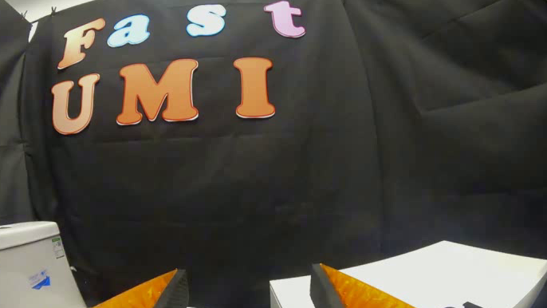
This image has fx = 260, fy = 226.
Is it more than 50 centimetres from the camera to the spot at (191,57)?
Yes.
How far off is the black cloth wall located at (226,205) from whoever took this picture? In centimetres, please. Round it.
Roughly 115 centimetres.
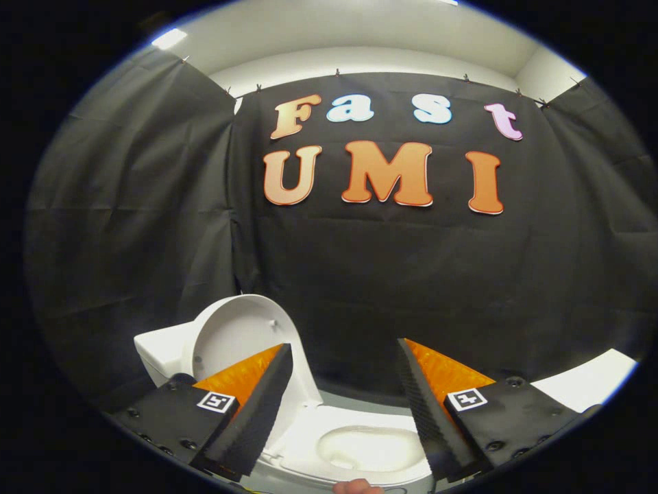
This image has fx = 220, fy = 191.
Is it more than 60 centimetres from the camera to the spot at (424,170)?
Yes.
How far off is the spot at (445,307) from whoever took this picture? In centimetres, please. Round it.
Roughly 89 centimetres.
